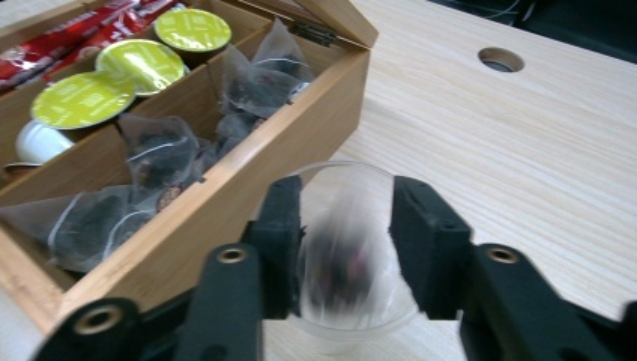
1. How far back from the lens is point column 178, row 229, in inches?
5.6 inches
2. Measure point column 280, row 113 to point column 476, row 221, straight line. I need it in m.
0.160 metres
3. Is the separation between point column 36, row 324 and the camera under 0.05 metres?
no
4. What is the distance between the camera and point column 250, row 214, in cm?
19.4 centimetres
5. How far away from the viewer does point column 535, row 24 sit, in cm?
86.2 centimetres
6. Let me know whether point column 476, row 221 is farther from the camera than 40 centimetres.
no
